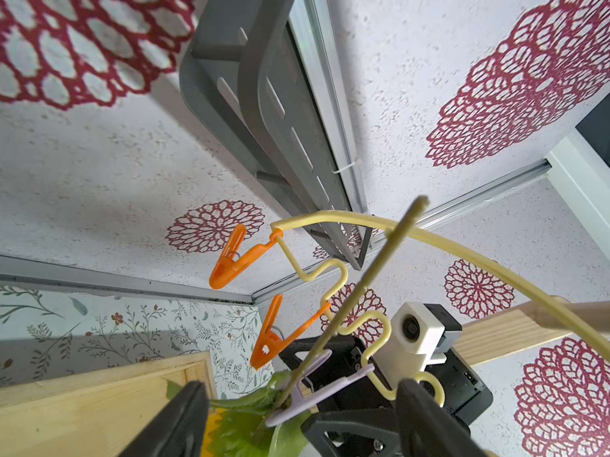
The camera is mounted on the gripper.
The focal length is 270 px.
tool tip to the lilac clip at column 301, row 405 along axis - 2.0 in.
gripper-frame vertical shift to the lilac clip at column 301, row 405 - 3.3 in down.
